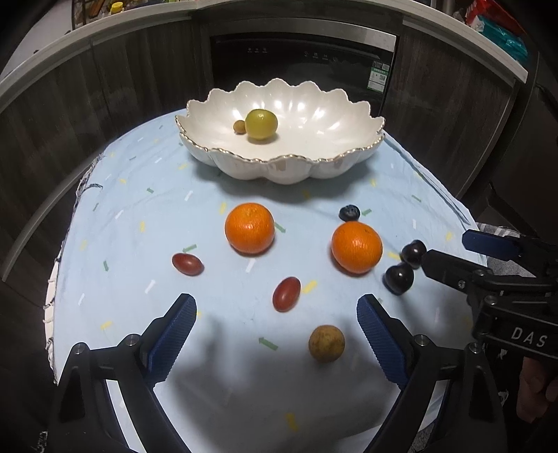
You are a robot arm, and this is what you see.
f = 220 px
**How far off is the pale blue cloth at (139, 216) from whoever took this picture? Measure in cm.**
21.5 centimeters

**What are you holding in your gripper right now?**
Nothing

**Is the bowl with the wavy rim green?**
No, it's white

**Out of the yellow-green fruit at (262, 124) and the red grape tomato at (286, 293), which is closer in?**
The red grape tomato

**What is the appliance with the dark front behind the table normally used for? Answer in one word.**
Cooking

